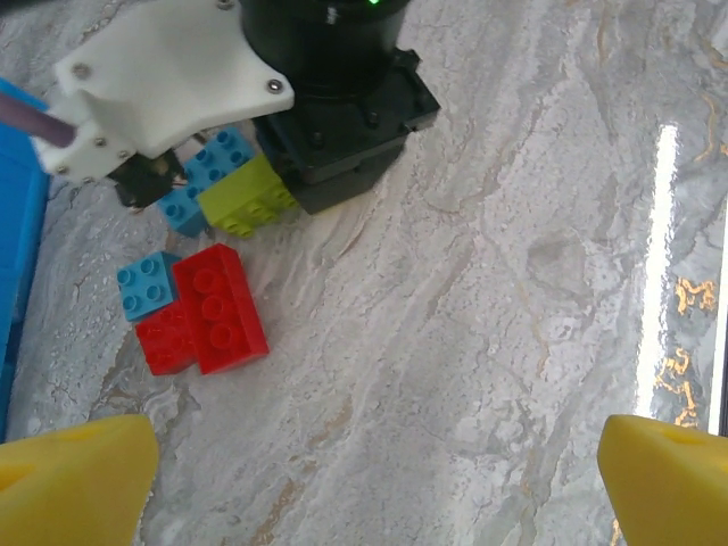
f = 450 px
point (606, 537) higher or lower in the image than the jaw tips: lower
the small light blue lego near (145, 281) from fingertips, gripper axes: 0.131 m to the left, then 0.042 m down, then 0.157 m forward
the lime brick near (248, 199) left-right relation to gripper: left
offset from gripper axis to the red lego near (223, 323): 0.080 m to the left, then 0.053 m down
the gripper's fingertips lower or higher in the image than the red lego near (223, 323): lower
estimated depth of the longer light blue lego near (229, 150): 0.257 m
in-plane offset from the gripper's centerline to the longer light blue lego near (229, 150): 0.085 m to the left, then 0.025 m up
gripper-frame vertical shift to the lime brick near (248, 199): 0.006 m up
